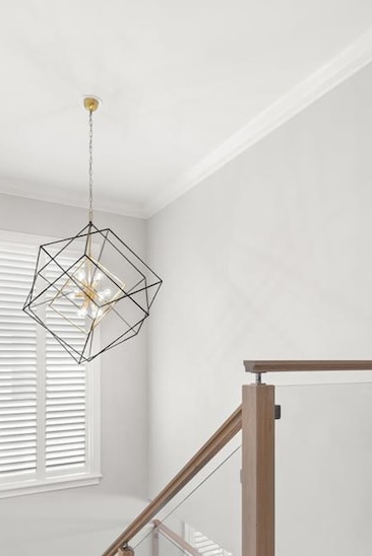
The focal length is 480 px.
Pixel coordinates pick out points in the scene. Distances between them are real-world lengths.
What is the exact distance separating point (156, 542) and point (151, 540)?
0.02 m

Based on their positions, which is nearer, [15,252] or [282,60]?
[282,60]

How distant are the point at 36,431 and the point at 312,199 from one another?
2.83 meters

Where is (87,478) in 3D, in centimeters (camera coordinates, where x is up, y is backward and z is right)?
(-178, -400, -87)

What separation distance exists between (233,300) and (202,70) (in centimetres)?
139

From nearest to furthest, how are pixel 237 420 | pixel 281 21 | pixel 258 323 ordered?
pixel 237 420 < pixel 281 21 < pixel 258 323

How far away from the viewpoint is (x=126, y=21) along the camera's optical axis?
234 centimetres

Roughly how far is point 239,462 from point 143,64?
2.06 meters

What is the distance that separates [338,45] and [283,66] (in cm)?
29

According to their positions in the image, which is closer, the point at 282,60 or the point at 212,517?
the point at 212,517

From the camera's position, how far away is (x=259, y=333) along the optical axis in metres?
3.01

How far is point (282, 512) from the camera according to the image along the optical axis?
1434mm

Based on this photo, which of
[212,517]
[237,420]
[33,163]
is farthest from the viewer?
[33,163]

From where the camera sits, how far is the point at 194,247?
3.83 meters

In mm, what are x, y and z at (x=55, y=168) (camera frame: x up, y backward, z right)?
(821, -3906, -1017)

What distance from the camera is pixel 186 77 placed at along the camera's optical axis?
9.01 feet

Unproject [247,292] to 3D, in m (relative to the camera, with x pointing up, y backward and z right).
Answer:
(-0.11, -3.16, 0.41)

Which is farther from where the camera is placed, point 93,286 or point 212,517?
point 93,286

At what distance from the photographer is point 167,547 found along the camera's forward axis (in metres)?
2.01

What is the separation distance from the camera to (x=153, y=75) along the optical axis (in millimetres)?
2729

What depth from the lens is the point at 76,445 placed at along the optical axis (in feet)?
13.2

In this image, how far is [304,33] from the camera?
2.41 m

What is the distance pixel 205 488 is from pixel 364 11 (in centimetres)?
216
